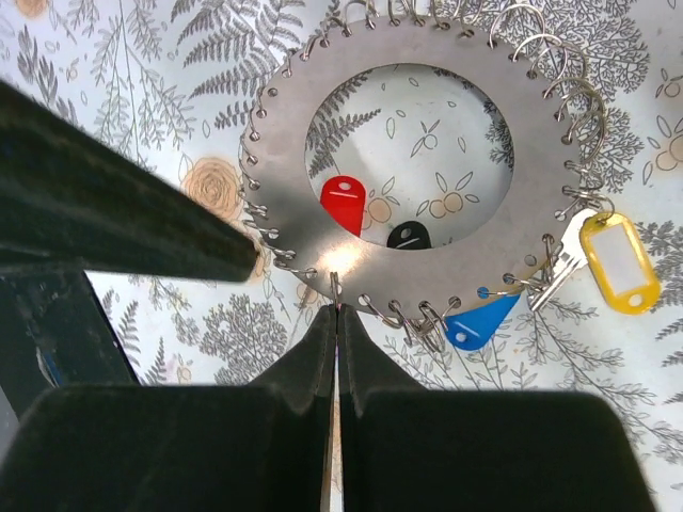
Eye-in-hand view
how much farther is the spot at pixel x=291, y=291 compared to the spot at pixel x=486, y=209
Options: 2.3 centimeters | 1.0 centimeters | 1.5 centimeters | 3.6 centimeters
3.6 centimeters
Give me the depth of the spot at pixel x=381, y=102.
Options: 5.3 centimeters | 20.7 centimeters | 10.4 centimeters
20.7 centimeters
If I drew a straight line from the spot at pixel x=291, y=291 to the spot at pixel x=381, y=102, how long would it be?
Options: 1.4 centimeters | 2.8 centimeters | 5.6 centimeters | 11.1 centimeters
11.1 centimeters
